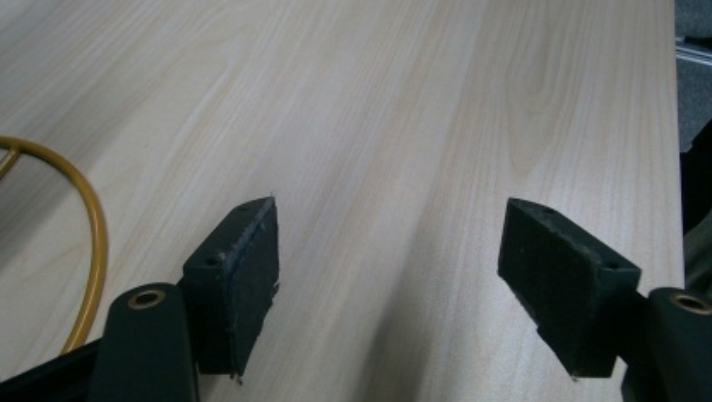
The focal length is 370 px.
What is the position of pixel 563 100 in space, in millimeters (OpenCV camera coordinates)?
(108, -52, 190)

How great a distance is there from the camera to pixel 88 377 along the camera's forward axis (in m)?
0.061

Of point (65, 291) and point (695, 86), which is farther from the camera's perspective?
point (695, 86)

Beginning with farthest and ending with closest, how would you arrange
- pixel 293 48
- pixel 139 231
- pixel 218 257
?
1. pixel 293 48
2. pixel 139 231
3. pixel 218 257

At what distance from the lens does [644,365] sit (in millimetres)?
63

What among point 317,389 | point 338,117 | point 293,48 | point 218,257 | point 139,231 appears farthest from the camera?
point 293,48

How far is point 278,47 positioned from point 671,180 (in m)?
0.208

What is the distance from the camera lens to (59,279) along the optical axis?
0.150 metres

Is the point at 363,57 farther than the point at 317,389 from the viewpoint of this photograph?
Yes

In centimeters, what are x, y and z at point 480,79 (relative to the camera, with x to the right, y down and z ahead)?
(6.6, -6.5, 19.7)

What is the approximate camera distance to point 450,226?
0.523ft

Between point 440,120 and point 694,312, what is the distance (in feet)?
0.450

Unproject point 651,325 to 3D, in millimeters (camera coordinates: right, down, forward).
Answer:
(50, 21, 62)

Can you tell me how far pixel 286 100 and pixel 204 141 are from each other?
45mm

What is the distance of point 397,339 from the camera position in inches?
5.48

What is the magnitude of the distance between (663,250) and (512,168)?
0.069 m

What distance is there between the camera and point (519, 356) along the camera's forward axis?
0.448 ft

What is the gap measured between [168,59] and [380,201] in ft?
0.471

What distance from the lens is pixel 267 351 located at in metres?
0.138

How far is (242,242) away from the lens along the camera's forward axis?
0.078 metres

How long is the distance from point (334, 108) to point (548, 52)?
0.125m

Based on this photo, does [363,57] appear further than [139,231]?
Yes

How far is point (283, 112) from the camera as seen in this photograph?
0.614 feet
